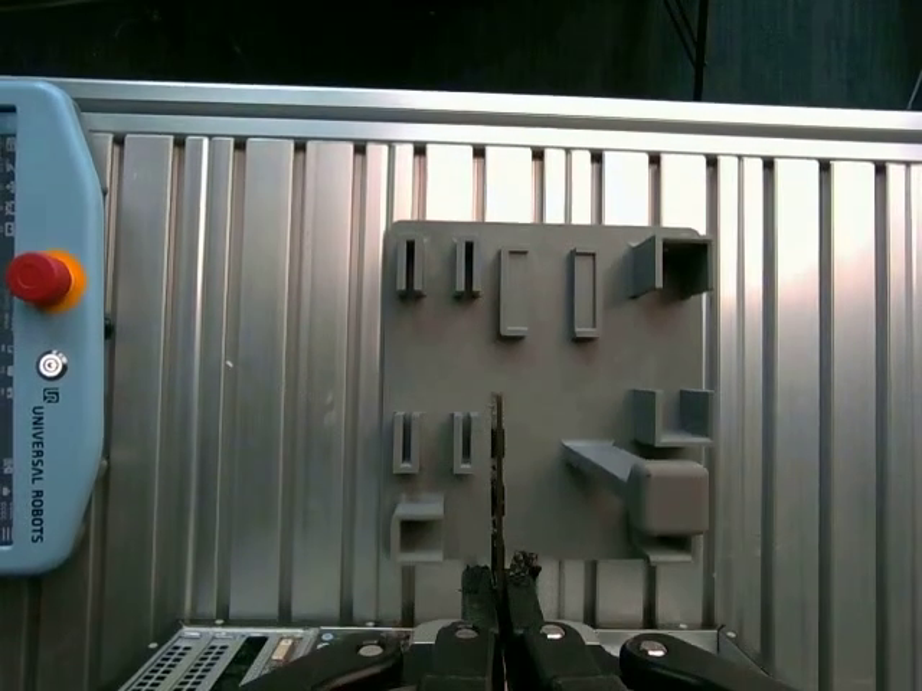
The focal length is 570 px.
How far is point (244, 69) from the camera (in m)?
1.198
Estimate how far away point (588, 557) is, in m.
0.367
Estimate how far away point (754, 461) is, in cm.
37.6
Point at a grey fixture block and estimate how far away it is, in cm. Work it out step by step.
Position in the image: (664, 425)
Opposite edges: (634, 418), (710, 418)
Apparent size = 710 - 634 = 76 px
Physical size ~ 4.4 cm
Distance = focal length * physical size / apparent size = 570 * 4.4 / 76 = 33.0 cm
